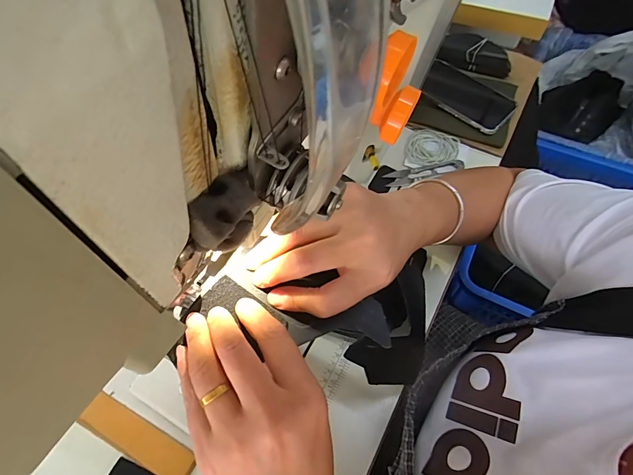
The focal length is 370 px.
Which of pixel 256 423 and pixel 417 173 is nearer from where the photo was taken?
pixel 256 423

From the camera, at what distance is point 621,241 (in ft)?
0.883

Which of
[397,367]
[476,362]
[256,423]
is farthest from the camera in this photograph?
[397,367]

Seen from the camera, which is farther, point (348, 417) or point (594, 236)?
point (348, 417)

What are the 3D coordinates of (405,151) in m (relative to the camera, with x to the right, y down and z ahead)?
(0.132, -0.128, 0.558)

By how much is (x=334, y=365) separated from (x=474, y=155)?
0.371 meters

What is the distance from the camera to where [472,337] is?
59.2 centimetres

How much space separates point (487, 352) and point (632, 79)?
42.51 inches

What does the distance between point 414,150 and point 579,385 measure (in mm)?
395

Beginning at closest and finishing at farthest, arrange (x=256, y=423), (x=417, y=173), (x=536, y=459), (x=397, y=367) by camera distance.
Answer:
(x=256, y=423), (x=536, y=459), (x=397, y=367), (x=417, y=173)

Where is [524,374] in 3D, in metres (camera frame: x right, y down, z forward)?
(0.155, 0.102, 0.279)

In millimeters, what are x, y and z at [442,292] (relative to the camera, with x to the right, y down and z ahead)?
(155, 68, 463)

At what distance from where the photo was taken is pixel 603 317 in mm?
274

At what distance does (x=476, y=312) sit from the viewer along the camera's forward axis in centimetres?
73.6

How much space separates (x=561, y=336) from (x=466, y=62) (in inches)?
20.00

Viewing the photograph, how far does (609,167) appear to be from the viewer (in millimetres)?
793

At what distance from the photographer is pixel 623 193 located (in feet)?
1.038

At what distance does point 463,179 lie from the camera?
399mm

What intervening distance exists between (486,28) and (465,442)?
2.709 feet

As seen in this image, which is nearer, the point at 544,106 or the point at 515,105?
the point at 515,105

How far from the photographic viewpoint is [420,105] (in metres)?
0.592

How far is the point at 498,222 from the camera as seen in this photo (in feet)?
1.332

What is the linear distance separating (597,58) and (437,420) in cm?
108.9
